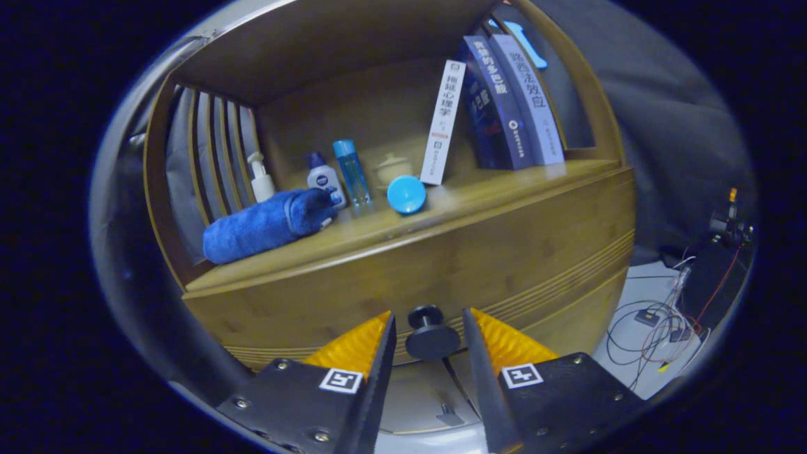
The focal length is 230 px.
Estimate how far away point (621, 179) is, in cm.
18.9
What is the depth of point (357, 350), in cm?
9.6
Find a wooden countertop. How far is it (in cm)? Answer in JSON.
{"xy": [479, 200], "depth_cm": 17.4}
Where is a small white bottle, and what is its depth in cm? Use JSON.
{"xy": [323, 176], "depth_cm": 39.7}
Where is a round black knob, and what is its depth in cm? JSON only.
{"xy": [431, 337], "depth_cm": 13.0}
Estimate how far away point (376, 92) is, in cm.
43.3
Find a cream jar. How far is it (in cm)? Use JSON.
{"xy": [393, 169], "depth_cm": 38.0}
